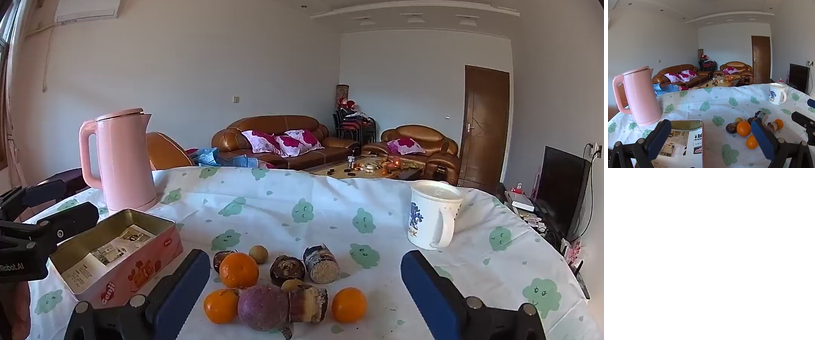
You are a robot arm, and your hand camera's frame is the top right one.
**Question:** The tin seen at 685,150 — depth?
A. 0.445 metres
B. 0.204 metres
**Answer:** B

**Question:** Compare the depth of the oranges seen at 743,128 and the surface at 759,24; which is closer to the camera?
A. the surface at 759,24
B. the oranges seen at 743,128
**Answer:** B

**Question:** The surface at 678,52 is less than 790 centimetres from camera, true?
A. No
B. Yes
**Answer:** B

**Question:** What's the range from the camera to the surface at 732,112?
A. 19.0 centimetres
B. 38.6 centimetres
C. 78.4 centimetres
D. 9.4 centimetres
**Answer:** B

